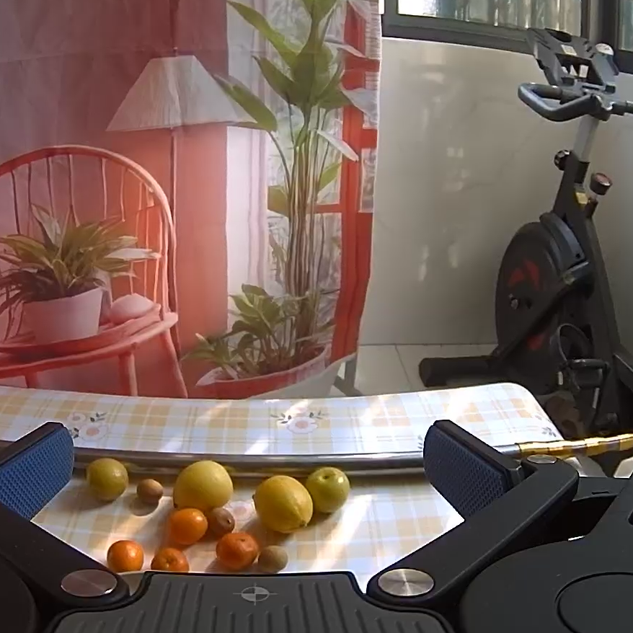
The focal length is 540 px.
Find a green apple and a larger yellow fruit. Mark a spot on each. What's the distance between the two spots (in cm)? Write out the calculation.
Green apple: at (327, 483), depth ≈ 51.7 cm
Larger yellow fruit: at (202, 487), depth ≈ 51.2 cm
Difference in the image plane ≈ 12.5 cm
Depth difference = 51.7 - 51.2 = 0.5 cm
Straight-line distance = √(difference in the image plane² + depth difference²) = √(12.5² + 0.5²) = 12.5 cm
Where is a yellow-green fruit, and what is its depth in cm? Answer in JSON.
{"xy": [282, 502], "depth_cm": 48.8}
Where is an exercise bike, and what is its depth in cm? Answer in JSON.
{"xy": [607, 386], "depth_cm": 90.1}
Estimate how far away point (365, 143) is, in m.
1.106
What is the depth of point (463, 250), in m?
1.593
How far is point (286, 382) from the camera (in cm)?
121.9
